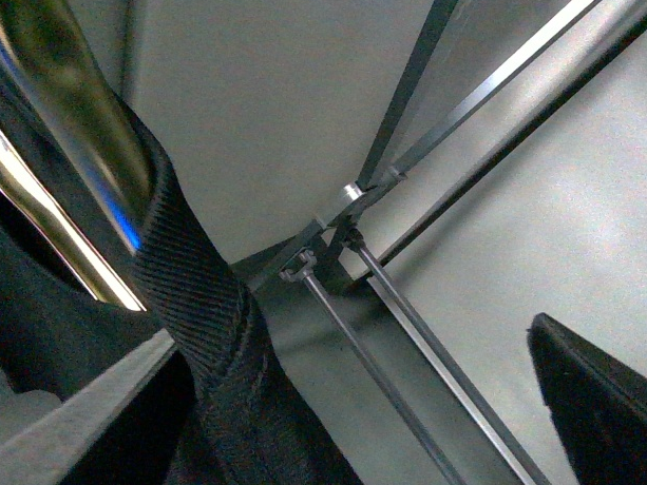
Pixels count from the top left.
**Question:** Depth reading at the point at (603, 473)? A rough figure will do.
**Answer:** 8 centimeters

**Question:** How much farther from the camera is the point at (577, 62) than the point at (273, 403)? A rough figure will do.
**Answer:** 75 centimeters

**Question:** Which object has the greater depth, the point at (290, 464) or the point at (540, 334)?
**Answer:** The point at (540, 334)

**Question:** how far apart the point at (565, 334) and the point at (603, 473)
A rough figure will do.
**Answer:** 3 centimeters

